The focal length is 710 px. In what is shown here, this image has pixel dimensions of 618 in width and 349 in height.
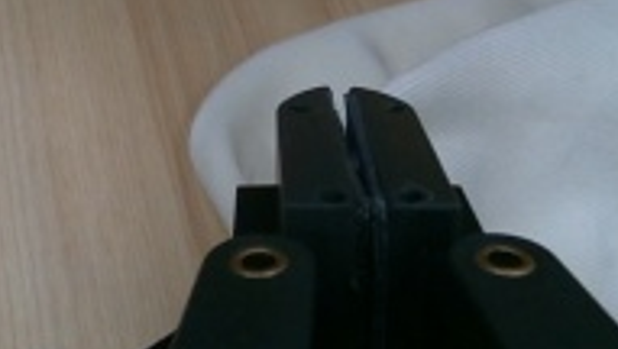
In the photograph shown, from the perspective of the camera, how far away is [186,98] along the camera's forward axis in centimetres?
17.2

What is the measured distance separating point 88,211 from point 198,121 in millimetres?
33

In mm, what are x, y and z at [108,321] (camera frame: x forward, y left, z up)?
(147, 41, -30)

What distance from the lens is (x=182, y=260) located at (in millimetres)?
156

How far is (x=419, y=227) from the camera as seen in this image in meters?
0.077

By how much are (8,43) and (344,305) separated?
0.414ft

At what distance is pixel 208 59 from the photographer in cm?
17.7

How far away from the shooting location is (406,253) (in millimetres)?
78

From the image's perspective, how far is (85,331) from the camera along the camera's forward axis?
0.146 metres

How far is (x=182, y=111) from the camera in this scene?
6.70 inches

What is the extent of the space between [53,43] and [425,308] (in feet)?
0.418

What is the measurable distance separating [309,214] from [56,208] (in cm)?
9.5

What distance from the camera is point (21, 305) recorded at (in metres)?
0.145

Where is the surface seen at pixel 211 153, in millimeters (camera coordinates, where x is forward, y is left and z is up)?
(166, 23, 5)

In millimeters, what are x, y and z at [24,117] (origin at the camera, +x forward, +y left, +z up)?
(161, 66, 13)

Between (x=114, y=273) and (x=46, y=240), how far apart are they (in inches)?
0.64

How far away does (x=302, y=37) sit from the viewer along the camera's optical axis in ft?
0.598
